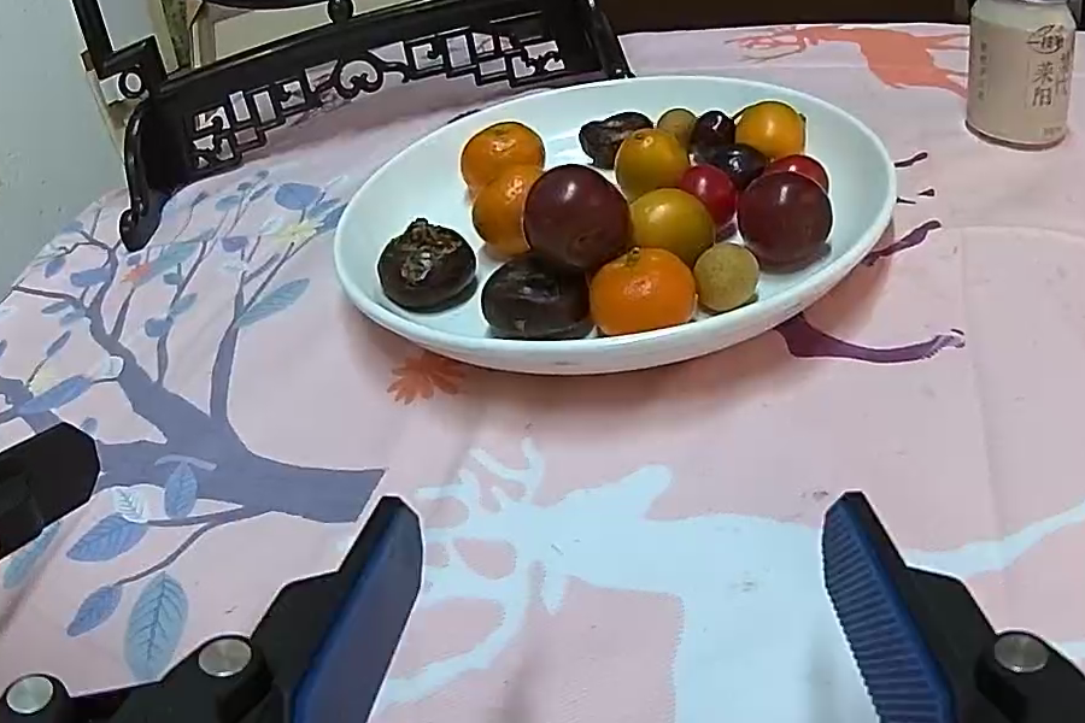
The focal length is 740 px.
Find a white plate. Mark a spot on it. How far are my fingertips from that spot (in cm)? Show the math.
Where the fingertips would meet: at (633, 522), depth ≈ 12.9 cm
White plate: at (420, 181), depth ≈ 38.4 cm
Ahead = object depth - fingertip depth = 38.4 - 12.9 = 25.5 cm
Right of the fingertips ≈ -11.2 cm
Down from the fingertips ≈ -11.0 cm
Distance = √(ahead² + right² + down²) = √(25.5² + (-11.2)² + (-11.0)²) = 29.9 cm
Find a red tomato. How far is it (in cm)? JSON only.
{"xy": [708, 186], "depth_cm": 31.6}
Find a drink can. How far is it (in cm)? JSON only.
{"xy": [1022, 23], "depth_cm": 34.2}
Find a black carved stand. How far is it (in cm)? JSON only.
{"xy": [540, 29], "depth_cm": 51.9}
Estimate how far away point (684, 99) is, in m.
0.422
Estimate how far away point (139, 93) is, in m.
0.464
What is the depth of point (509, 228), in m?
0.317
